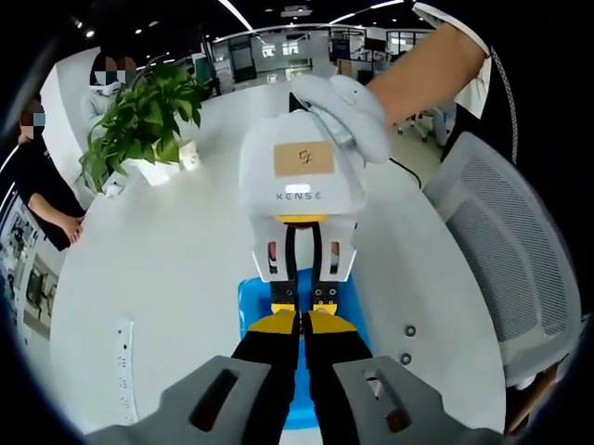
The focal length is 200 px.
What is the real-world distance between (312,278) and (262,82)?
16.449 feet

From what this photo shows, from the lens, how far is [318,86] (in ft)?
0.245

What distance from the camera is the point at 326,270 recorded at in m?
0.154

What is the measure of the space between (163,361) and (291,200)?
29.6cm

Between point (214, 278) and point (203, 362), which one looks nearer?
point (203, 362)

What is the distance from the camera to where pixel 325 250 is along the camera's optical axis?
0.498ft

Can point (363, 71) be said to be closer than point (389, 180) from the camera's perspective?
No

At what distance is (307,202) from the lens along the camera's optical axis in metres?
0.081

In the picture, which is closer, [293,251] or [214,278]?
[293,251]

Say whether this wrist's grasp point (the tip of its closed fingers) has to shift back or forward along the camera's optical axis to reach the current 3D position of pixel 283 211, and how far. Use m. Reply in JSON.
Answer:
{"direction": "back", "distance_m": 0.031}

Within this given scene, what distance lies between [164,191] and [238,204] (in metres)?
0.255

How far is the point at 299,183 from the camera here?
0.258ft

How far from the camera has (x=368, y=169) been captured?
0.397 metres

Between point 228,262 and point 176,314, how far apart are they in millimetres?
119

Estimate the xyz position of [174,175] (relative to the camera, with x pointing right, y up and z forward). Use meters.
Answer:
(-0.362, 0.136, 0.467)

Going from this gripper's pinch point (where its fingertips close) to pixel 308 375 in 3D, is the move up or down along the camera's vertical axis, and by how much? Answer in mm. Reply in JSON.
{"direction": "down", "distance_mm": 113}

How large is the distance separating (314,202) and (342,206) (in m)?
0.013

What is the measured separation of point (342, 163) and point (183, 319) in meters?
0.285

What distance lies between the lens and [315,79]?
0.075 m

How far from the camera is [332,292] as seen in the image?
6.13 inches

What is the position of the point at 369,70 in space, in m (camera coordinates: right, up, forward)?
(1.643, 3.625, 3.401)

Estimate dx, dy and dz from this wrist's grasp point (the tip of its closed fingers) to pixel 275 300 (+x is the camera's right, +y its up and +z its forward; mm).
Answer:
(-26, -9, 43)

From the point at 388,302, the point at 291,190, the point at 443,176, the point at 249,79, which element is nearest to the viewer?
the point at 291,190

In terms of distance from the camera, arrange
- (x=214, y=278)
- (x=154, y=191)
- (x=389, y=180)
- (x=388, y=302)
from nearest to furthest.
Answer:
(x=388, y=302)
(x=214, y=278)
(x=389, y=180)
(x=154, y=191)

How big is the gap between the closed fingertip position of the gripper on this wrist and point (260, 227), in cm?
7.5

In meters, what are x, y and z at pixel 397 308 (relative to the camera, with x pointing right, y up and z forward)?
(0.124, -0.110, 0.212)

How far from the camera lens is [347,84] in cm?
7.1
